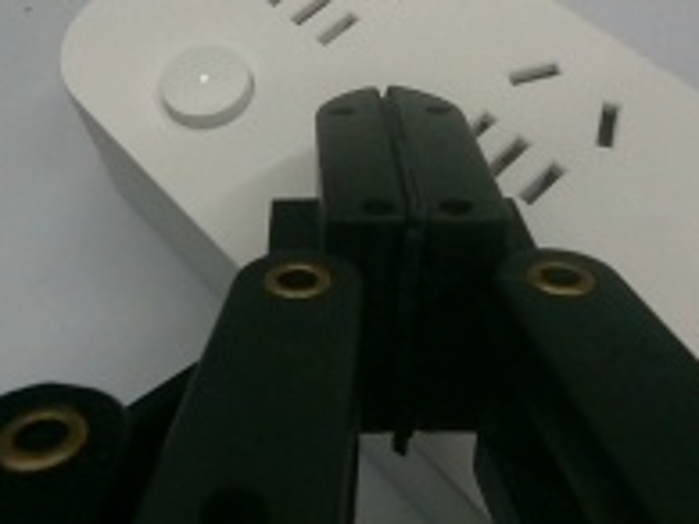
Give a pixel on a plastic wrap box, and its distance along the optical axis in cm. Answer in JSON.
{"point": null, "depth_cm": null}
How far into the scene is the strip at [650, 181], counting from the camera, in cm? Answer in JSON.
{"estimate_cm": 10.8}
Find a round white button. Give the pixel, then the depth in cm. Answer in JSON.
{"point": [206, 91], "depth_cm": 11.7}
